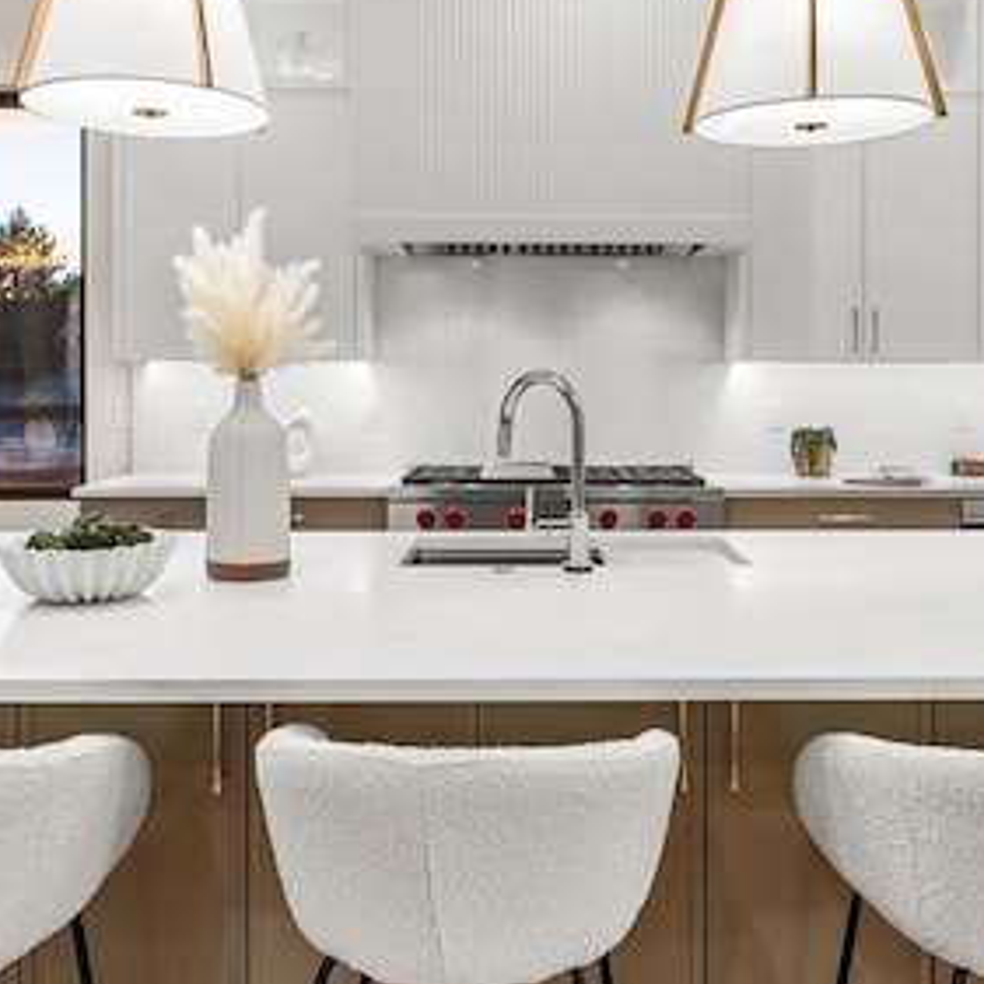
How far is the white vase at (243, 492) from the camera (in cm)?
217.2
